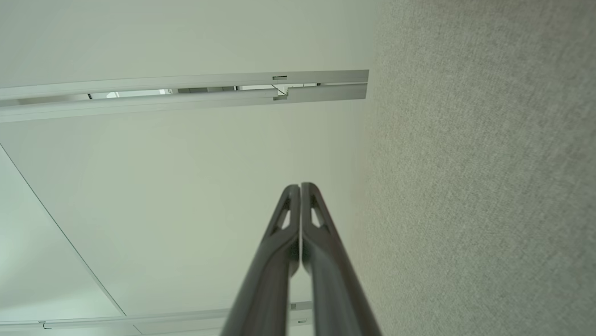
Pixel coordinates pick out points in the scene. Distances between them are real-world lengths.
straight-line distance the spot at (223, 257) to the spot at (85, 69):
72 centimeters
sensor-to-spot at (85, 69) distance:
63 centimeters
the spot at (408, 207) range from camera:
27 centimeters
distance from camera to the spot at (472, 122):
18 centimeters
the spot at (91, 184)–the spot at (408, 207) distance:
86 centimeters
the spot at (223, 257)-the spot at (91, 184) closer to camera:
The spot at (91, 184)
